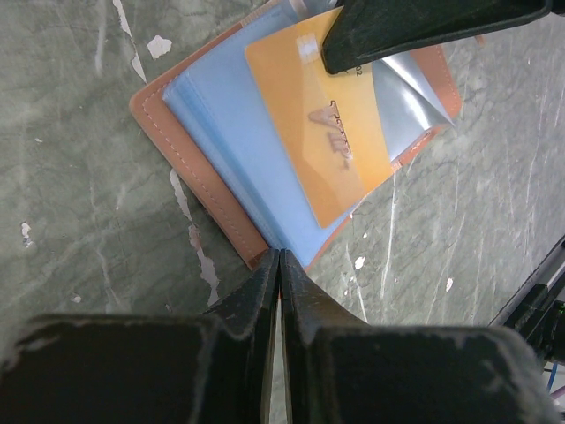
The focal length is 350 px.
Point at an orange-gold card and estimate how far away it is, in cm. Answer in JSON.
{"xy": [324, 115], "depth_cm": 15.1}
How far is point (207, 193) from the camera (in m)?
0.128
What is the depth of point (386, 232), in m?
0.205
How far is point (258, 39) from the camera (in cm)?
13.0
